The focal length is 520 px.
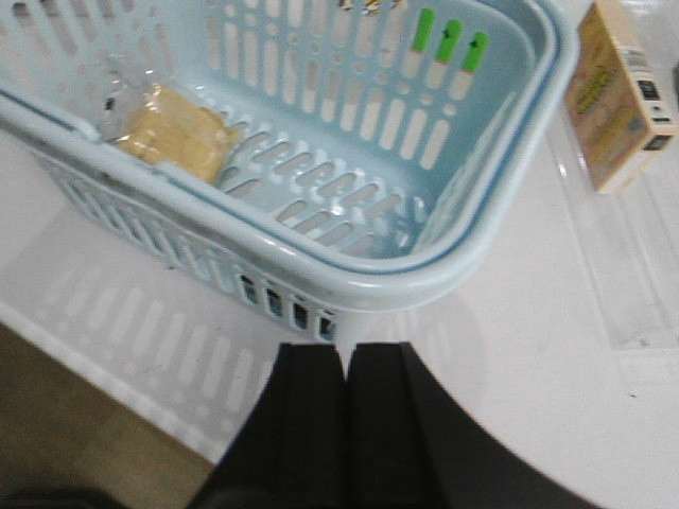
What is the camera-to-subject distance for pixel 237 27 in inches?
16.53

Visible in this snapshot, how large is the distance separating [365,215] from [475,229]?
0.699 ft

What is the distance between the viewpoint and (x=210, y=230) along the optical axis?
21.4 cm

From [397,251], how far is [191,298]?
162mm

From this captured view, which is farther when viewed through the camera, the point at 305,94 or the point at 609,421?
the point at 305,94

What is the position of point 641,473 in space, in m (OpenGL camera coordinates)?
(0.206, -0.156, -0.356)

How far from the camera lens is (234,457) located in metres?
0.08

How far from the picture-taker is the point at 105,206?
0.35 meters

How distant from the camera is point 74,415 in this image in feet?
3.42

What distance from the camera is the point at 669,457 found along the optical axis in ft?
1.19

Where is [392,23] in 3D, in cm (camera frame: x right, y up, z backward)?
(3.7, 14.6, -35.0)

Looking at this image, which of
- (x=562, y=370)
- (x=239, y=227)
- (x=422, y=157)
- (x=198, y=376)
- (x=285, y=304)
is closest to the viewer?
(x=239, y=227)

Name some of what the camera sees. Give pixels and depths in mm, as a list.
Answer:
- tan box (621, 90): 426 mm
- bread (174, 137): 386 mm
- basket (458, 252): 213 mm

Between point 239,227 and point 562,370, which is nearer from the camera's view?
point 239,227

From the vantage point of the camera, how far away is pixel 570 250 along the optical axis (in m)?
0.44

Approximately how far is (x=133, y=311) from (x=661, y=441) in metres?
0.39

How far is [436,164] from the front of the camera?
1.375ft

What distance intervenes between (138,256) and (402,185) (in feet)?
0.73
